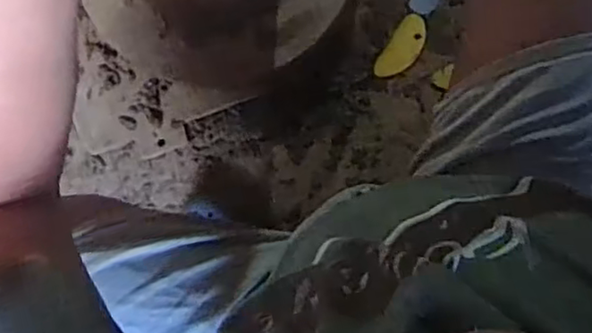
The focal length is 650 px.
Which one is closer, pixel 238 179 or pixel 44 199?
pixel 44 199

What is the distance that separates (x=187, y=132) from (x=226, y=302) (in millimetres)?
441

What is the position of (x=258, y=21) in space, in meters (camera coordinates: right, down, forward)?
(-0.050, -0.197, 0.878)

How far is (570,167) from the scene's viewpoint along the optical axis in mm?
551

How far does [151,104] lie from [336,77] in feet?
0.923

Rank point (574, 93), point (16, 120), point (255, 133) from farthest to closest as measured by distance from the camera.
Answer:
point (255, 133) > point (574, 93) > point (16, 120)

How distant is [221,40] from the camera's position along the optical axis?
35.60 inches

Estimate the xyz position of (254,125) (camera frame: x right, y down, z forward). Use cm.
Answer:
(-6.0, -6.1, 95.3)

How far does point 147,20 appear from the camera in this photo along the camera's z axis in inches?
36.12

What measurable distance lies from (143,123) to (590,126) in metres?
0.662

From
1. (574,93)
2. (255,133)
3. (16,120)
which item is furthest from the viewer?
(255,133)

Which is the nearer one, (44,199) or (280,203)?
(44,199)

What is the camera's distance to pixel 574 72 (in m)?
0.526

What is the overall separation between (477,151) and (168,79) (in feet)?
1.824

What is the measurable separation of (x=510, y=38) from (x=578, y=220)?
0.299 metres

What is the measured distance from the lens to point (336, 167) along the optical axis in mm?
972

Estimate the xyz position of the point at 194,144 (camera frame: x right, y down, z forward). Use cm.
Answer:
(-15.3, -3.5, 100.2)

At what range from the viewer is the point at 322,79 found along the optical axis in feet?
3.182

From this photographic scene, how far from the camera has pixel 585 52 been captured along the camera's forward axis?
0.518 m

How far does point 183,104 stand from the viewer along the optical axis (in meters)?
0.990

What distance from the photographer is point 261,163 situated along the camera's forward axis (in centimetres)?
96.3

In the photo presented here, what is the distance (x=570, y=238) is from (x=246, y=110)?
0.683 metres

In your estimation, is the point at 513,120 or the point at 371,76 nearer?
the point at 513,120
